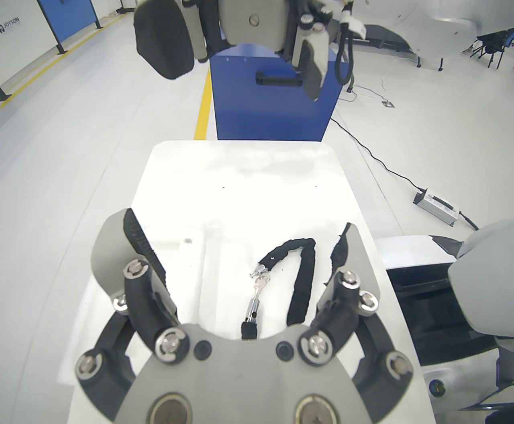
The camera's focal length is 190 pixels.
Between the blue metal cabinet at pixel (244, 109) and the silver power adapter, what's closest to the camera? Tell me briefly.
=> The blue metal cabinet is closer.
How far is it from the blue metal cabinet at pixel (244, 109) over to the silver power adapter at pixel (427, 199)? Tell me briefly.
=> Straight line: 140.9 centimeters.
